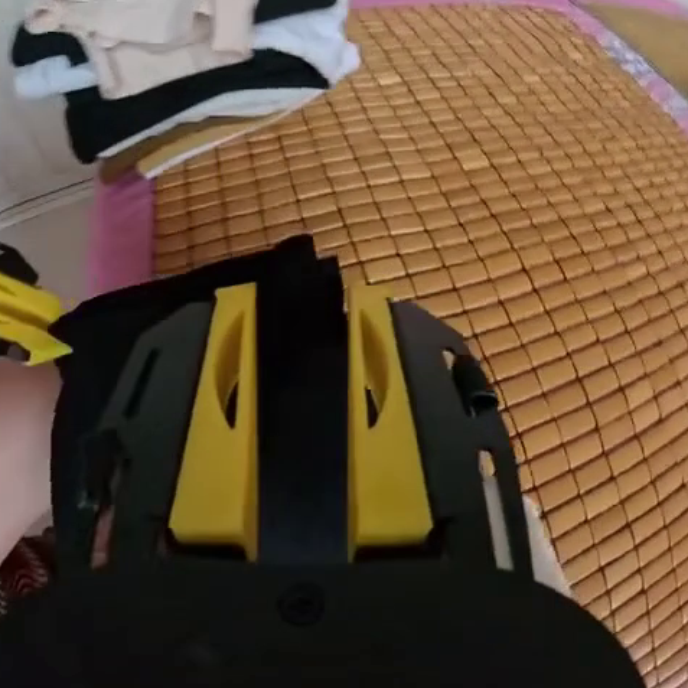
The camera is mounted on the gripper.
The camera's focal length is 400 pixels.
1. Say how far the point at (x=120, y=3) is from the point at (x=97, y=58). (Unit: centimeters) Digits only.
5.5
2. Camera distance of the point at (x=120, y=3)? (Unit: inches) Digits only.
9.0
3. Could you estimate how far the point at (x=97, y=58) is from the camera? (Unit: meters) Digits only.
0.255
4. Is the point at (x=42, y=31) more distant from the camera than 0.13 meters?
yes
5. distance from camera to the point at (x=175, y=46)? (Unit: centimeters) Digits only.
26.8
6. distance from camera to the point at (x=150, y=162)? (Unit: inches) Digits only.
16.1
